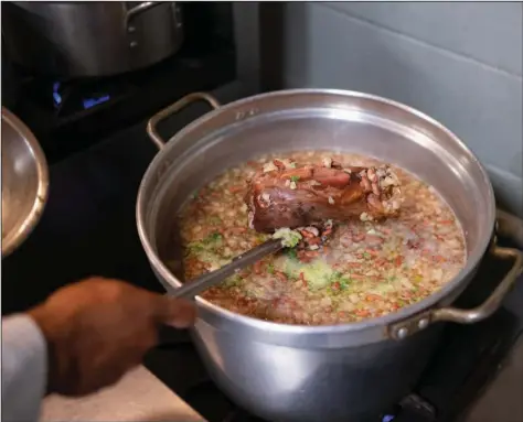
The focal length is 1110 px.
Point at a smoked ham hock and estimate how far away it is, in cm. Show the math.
Position in the image: (319, 194)
Edge pixels: (245, 198), (399, 190)
Apparent size = √((399 − 245)² + (198 − 190)²) = 154 px
True size ≈ 16.3 cm
Depth = focal length × true size ÷ apparent size = 1110 × 16.3 ÷ 154 = 117.5 cm
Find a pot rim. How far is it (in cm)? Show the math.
Position in the image: (334, 326)
Edge pixels: (136, 214), (487, 244)
Apparent size = √((487 − 136)² + (244 − 214)²) = 352 px
True size ≈ 32.1 cm
Depth = focal length × true size ÷ apparent size = 1110 × 32.1 ÷ 352 = 101.2 cm
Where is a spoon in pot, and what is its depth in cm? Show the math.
Position in the image: (227, 269)
Edge pixels: (173, 296), (281, 241)
Apparent size = √((281 − 173)² + (296 − 241)²) = 121 px
True size ≈ 11.8 cm
Depth = focal length × true size ÷ apparent size = 1110 × 11.8 ÷ 121 = 108.2 cm
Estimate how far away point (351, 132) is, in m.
1.294
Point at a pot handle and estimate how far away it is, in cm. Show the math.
Position in the image: (173, 110)
Edge pixels: (147, 132), (209, 94)
Apparent size = √((209 − 147)² + (132 − 94)²) = 73 px
True size ≈ 8.0 cm
Depth = focal length × true size ÷ apparent size = 1110 × 8.0 ÷ 73 = 121.6 cm
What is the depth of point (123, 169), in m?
1.380
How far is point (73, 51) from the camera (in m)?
1.274
